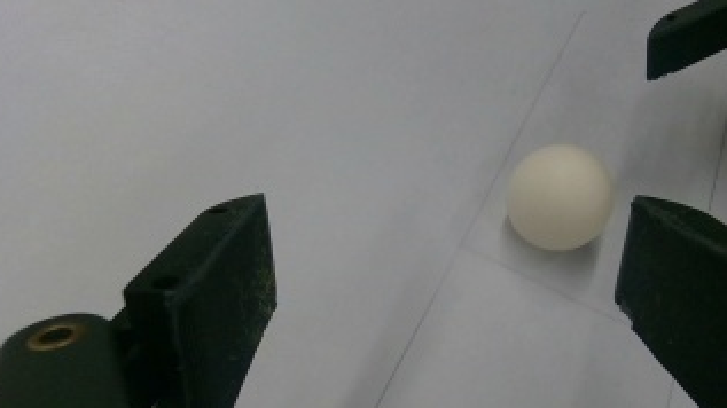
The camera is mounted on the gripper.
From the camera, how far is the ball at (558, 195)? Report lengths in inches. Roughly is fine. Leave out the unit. 7
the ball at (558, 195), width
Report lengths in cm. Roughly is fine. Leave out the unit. 4
